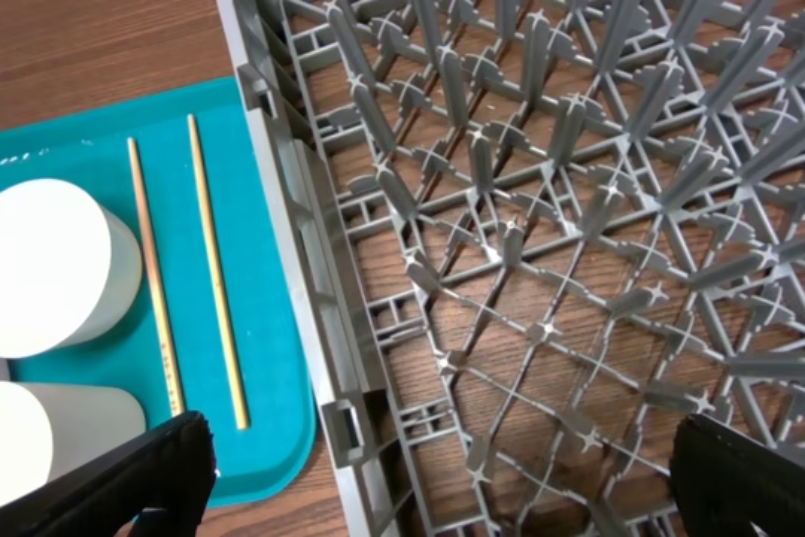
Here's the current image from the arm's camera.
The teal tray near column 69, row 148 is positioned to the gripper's left.
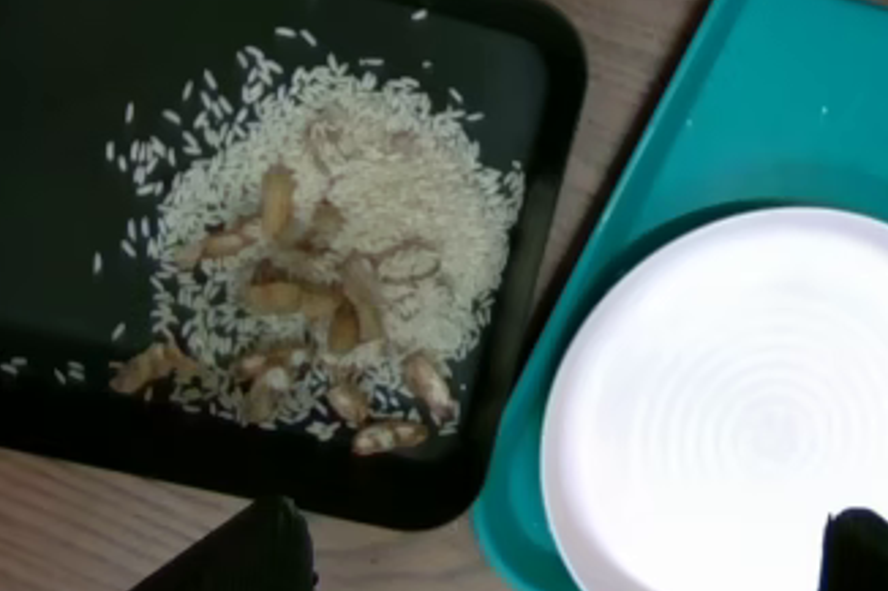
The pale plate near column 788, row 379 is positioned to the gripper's right.
